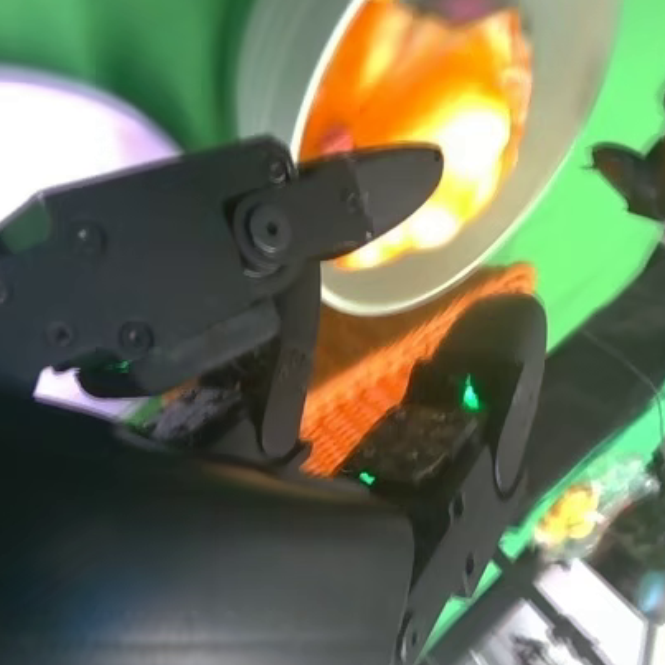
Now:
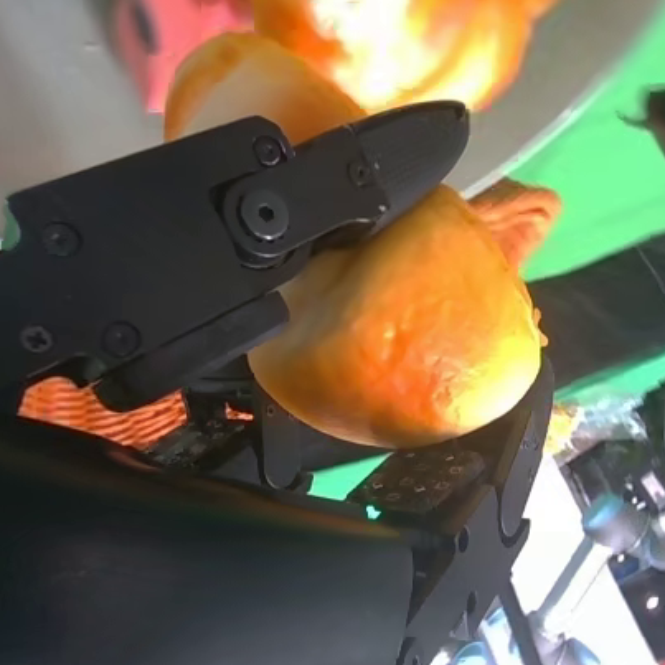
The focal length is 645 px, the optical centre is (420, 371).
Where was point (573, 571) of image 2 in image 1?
[648, 662]
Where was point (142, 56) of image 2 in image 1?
hidden
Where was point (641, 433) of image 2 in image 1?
[655, 487]
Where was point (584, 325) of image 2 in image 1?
[571, 409]
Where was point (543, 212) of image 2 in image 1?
[525, 277]
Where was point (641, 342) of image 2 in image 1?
[623, 408]
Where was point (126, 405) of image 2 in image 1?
on the gripper
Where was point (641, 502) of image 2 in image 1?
out of view
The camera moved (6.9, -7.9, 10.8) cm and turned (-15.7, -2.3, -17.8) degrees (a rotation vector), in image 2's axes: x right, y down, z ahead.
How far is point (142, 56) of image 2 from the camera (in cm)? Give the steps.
In image 1: hidden, so can't triangulate
Depth ≈ 18.3 cm
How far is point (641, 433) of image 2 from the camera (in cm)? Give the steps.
In image 1: (655, 487)
Lens distortion: small
With the camera's turn undone = (655, 487) rotated by (15.7, 2.3, 17.8) degrees = (659, 382)
Parallax in y = 382 - 433 = -51 px
Pixels from centre = 382 - 371 = 11 px
Depth = (focal length · move down - pixels from centre · move ahead) / parallax = (645 · (-7.9) - 11 · 10.8) / (-51) = (-5095.5 - 118.8) / (-51) = -5214.3 / (-51) = 102.2 cm
